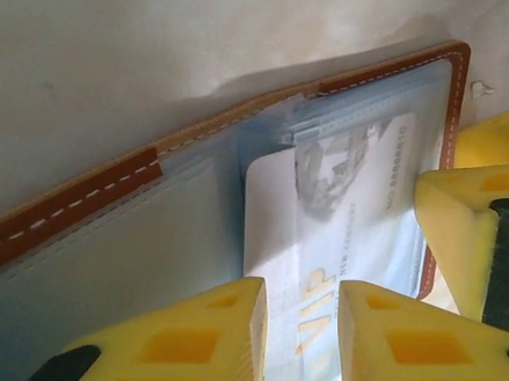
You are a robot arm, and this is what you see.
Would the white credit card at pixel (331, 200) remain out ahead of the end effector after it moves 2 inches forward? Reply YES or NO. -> NO
